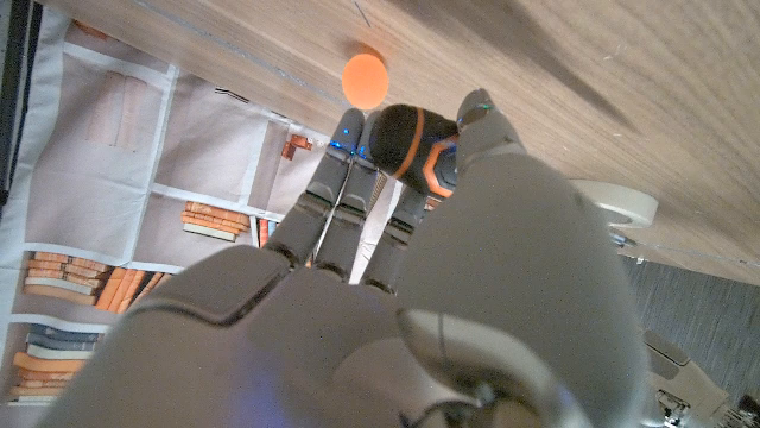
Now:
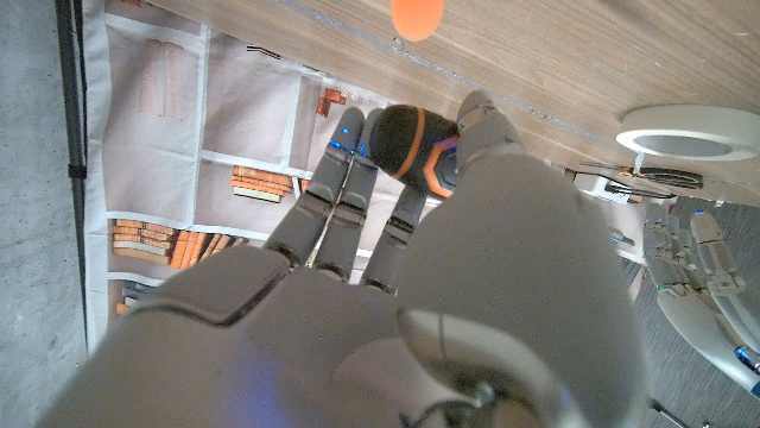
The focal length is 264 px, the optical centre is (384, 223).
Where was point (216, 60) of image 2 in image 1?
[182, 97]
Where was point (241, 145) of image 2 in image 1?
[198, 181]
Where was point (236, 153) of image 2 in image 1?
[192, 189]
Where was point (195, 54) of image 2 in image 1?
[159, 90]
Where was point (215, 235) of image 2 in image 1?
[156, 274]
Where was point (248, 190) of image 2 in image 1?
[200, 227]
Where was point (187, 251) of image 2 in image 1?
[119, 291]
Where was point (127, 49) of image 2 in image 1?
[84, 77]
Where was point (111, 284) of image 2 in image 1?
[12, 328]
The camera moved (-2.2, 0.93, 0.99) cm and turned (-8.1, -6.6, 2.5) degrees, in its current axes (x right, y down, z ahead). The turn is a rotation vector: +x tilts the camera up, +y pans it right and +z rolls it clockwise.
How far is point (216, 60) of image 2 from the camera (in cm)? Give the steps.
In image 1: (182, 97)
Lens distortion: small, but non-square pixels can throw off triangulation
Depth by eye ≈ 53.0 cm
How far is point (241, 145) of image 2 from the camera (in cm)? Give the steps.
In image 1: (198, 181)
Lens distortion: small
With the camera's turn undone = (198, 181) rotated by (8.1, 6.6, -2.5) degrees = (233, 153)
Parallax in x = 233 - 241 = -8 px, too small to triangulate
Depth by eye ≈ 57.8 cm
